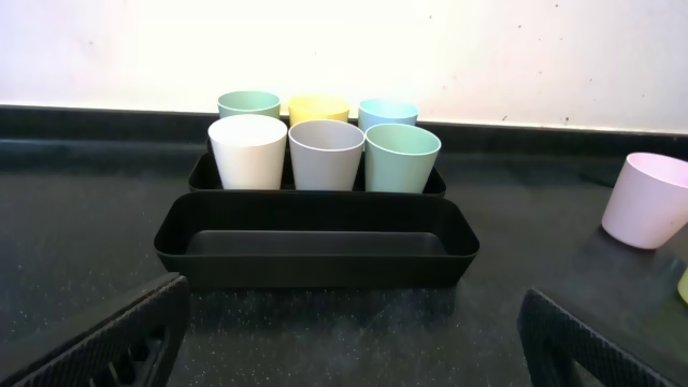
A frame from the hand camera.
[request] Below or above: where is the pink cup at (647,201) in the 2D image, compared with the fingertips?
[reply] Above
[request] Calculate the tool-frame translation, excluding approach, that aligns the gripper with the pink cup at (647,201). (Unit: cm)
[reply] Right by 30.3 centimetres, down by 9.0 centimetres
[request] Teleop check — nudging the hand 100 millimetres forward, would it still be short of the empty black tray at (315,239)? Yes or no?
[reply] Yes
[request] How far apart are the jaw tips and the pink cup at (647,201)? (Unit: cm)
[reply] About 41.1 centimetres
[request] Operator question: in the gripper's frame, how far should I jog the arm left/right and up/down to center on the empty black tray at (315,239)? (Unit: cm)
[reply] Left by 3.5 centimetres, down by 12.0 centimetres
